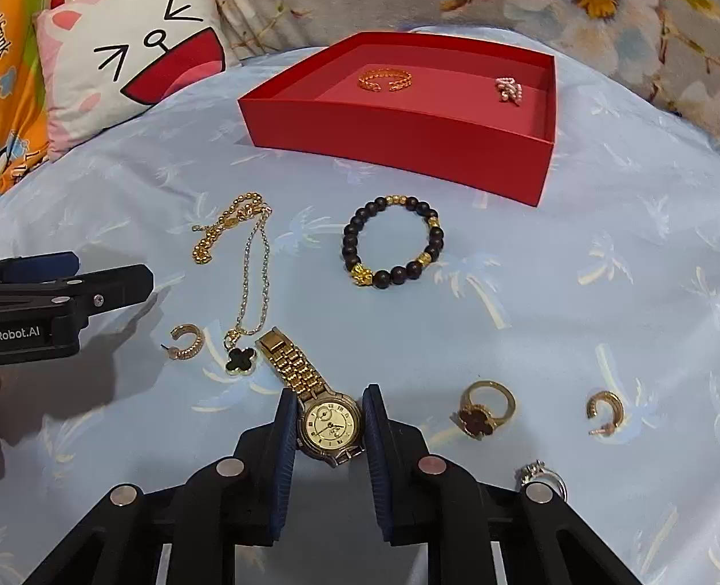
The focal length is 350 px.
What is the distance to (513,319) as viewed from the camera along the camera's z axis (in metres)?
0.151

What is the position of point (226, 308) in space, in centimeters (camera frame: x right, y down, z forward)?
(-6.4, 0.7, 16.2)

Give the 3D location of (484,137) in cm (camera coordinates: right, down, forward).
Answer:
(7.6, -9.4, 19.1)

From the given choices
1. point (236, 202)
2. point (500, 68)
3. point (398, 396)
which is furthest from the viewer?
point (500, 68)

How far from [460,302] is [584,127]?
28.2 centimetres

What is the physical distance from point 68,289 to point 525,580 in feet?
0.543

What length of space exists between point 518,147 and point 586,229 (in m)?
0.069

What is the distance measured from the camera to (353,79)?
0.369 m

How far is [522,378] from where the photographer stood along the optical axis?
5.15 inches

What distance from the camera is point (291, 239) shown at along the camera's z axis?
194 millimetres

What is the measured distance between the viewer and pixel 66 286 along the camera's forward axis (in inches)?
3.99

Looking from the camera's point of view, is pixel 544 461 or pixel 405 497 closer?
pixel 405 497

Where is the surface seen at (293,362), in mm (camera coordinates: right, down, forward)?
(-26, 28, 137)

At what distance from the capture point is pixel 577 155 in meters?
0.256

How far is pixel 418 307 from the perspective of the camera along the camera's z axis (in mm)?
158

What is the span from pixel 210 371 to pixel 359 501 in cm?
8.2

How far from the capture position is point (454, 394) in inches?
5.06

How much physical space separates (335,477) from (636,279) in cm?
19.8

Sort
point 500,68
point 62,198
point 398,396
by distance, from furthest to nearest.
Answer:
point 500,68 → point 62,198 → point 398,396

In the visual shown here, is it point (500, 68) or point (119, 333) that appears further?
point (500, 68)

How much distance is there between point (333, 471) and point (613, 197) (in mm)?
269

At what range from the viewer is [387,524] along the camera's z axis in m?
0.067

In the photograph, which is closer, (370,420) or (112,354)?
(370,420)
